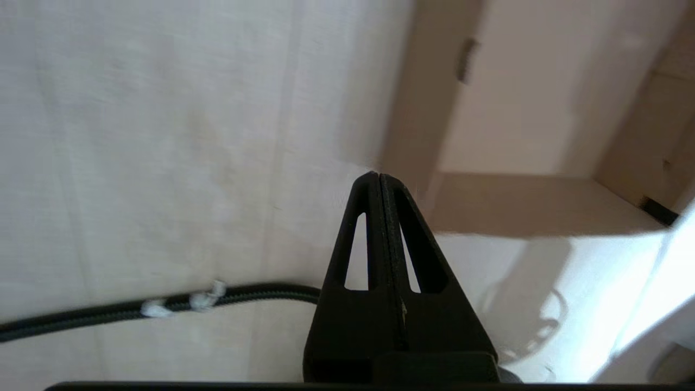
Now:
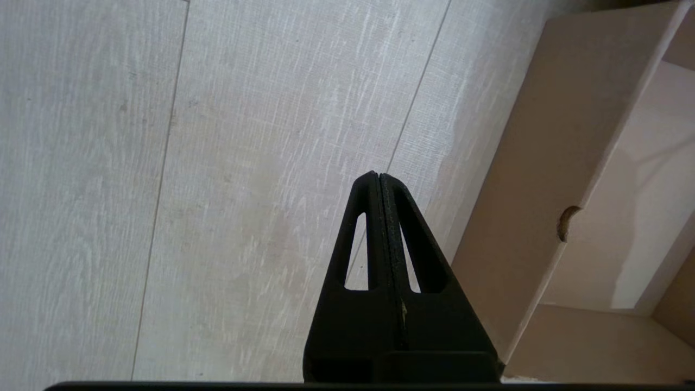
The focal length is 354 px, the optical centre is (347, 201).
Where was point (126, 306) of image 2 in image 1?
[57, 214]
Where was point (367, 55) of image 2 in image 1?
out of view
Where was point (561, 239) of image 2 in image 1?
[461, 81]
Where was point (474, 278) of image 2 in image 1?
[398, 147]
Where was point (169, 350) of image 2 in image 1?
[117, 254]
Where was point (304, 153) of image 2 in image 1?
[202, 29]
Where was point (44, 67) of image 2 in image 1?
out of view
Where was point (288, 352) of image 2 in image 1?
[236, 245]
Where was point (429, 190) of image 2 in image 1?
[347, 61]
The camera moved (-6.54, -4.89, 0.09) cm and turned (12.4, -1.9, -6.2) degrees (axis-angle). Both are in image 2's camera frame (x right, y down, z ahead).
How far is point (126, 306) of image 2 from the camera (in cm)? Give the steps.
Match in image 1: (57, 214)
Lens distortion: small
Corrected for the turn = (57, 214) rotated by (-12.4, 1.9, 6.2) degrees = (66, 260)
Shift in x = 66 - 126 = -60 px
Pixels from centre = 66 - 347 = -281 px
Depth = (focal length · move right - pixels from centre · move ahead) / shift = (354 · (-6.54) - (-281) · 0.09) / (-60) = (-2315.16 - (-25.29)) / (-60) = -2289.87 / (-60) = 38.2 cm
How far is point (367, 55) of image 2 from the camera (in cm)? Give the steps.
Match in image 1: out of view, so can't triangulate
Depth by eye ≈ 32.9 cm
